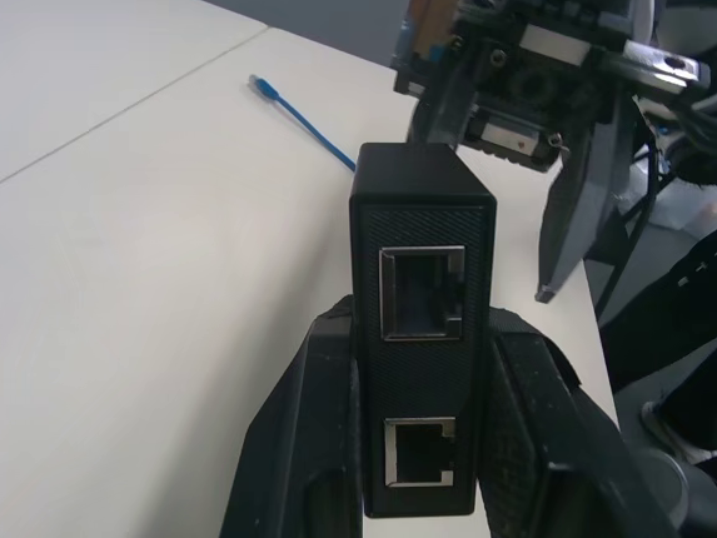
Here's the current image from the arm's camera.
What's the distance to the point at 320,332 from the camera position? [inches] 3.2 in
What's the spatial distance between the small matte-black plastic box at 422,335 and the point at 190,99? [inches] 16.7 in
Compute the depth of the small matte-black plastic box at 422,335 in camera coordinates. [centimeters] 7.2 cm
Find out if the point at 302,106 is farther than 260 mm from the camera yes
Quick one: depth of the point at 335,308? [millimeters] 96 mm
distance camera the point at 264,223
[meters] 0.328 m
